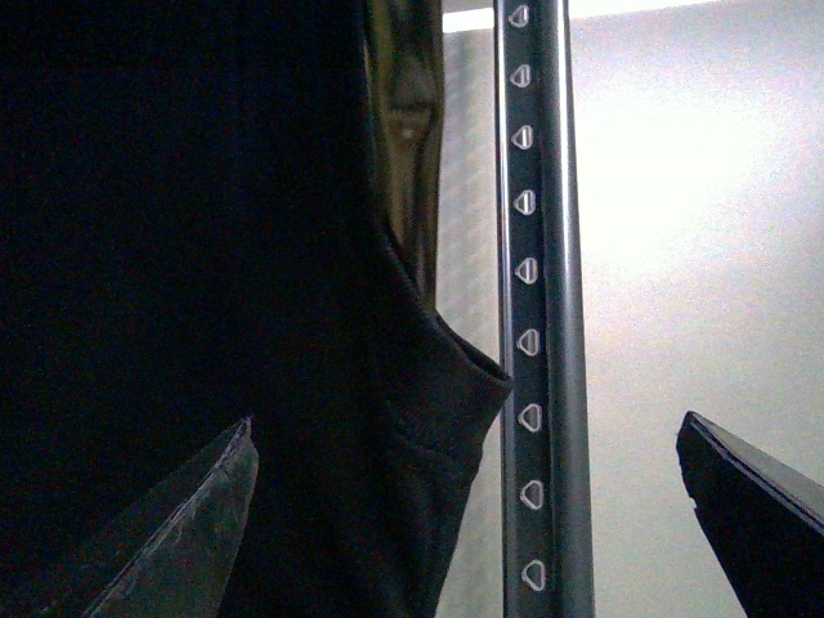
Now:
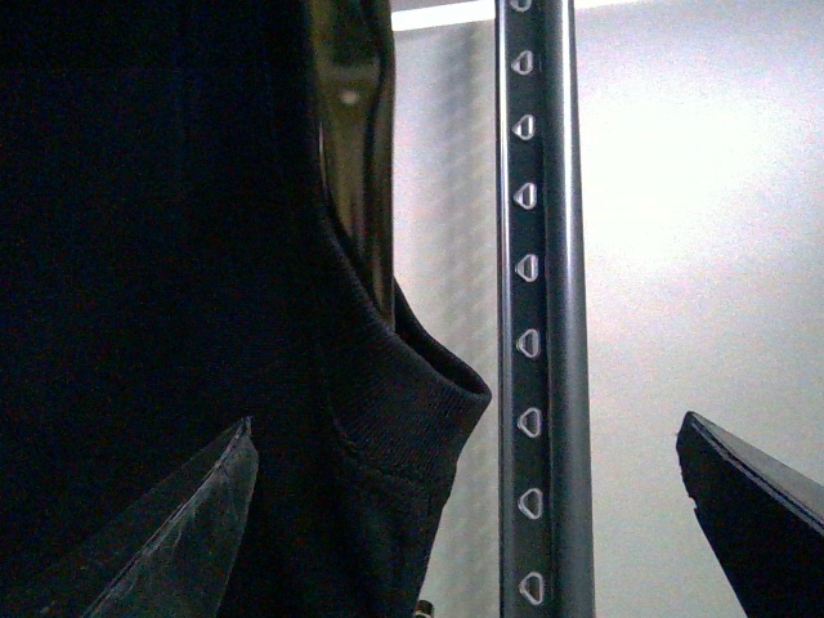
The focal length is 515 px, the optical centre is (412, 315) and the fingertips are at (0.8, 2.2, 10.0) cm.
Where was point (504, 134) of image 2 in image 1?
[503, 145]
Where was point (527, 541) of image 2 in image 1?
[529, 530]
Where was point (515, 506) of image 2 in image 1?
[517, 497]
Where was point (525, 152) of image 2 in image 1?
[524, 161]
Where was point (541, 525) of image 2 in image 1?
[542, 516]
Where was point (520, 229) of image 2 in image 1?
[520, 234]
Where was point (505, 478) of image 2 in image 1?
[507, 470]
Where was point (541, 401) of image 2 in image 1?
[541, 397]
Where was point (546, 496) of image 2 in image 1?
[547, 487]
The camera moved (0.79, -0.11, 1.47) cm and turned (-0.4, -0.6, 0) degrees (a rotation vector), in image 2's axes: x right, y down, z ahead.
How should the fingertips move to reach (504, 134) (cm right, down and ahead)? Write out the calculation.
Same point in image 1: (503, 145)
Lens distortion: small
With the camera's turn undone = (503, 145) rotated by (0.4, 0.6, 0) degrees = (509, 141)
Parallax in y = 141 - 134 = 7 px, too small to triangulate
Depth by eye ≈ 31.6 cm
Right of the camera = (x - centre x) * depth / focal length = (504 - 412) * 31.6 / 515 = 5.6 cm
Down from the camera = (y - centre y) * depth / focal length = (134 - 315) * 31.6 / 515 = -11.1 cm
Offset = (right, down, depth) - fingertips = (5.6, -11.1, 31.6) - (0.8, 2.2, 10.0) = (4.8, -13.3, 21.6) cm
Between the fingers? no
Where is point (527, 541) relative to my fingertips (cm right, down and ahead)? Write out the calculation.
Same point in image 1: (529, 530)
Lens distortion: small
With the camera's turn undone = (529, 530) rotated by (0.4, 0.6, 0) degrees = (534, 526)
Parallax in y = 526 - 541 = -15 px
Pixels from centre = 526 - 315 = 211 px
Depth = (focal length * move down - pixels from centre * move ahead) / parallax = (515 * (-0.11) - 211 * 1.47) / (-15) = (-56.65 - 310.17) / (-15) = -366.82 / (-15) = 24.5 cm
Right of the camera ≈ 5.5 cm
Down from the camera ≈ 10.9 cm
Offset = (right, down, depth) - fingertips = (5.5, 10.9, 24.5) - (0.8, 2.2, 10.0) = (4.7, 8.7, 14.5) cm
Between the fingers? no
